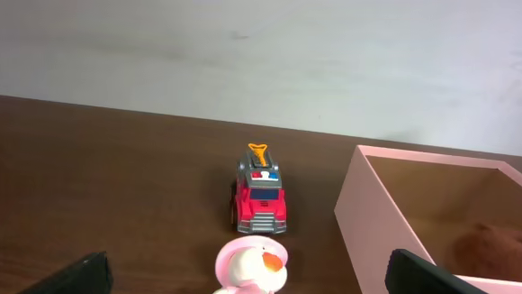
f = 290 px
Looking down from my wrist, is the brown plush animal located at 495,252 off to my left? nope
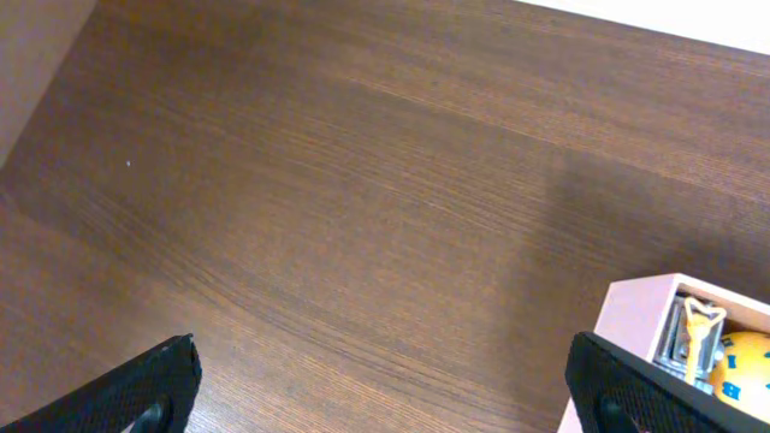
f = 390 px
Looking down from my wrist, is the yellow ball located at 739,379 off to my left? nope
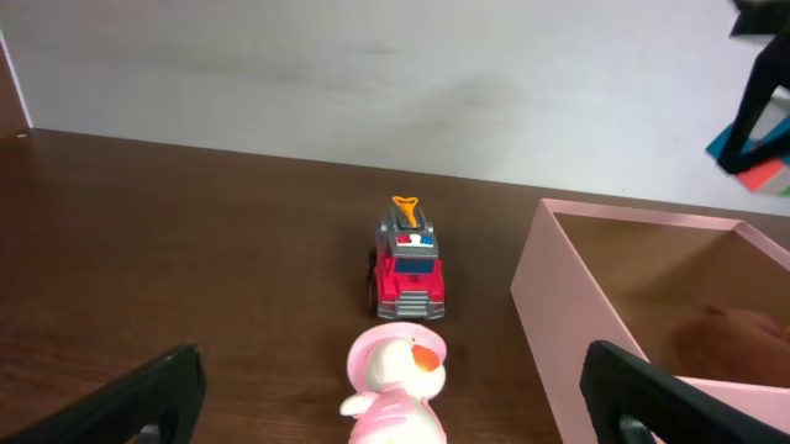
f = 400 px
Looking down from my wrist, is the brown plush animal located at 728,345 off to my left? nope
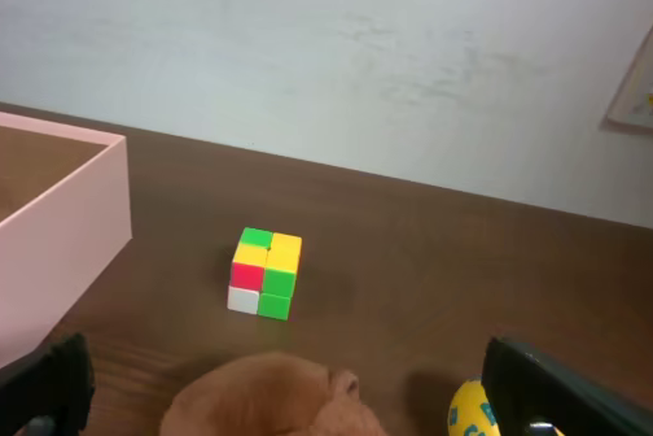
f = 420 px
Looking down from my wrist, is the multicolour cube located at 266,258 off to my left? yep
